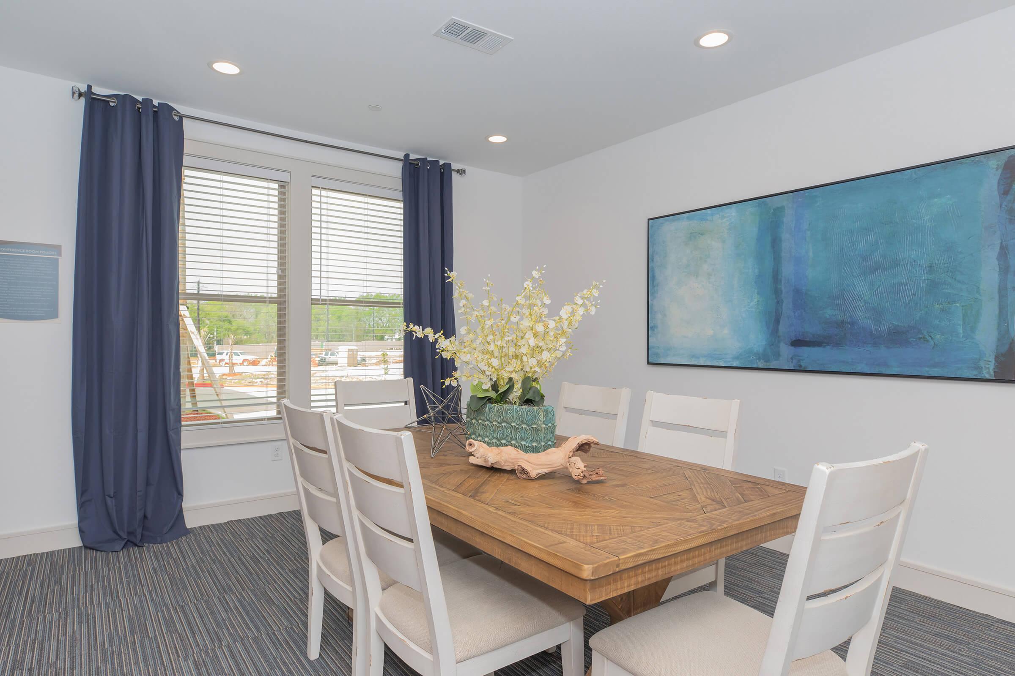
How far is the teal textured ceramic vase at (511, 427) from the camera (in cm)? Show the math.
Opposite edges: (465, 426), (556, 429)
Actual span ≈ 31.2 cm
Span in the image = √((556 - 465)² + (429 - 426)²) = 91 px
Focal length ≈ 580 px
Distance from the camera = focal length · actual span / span in the image = 580 · 31.2 / 91 = 198.9 cm
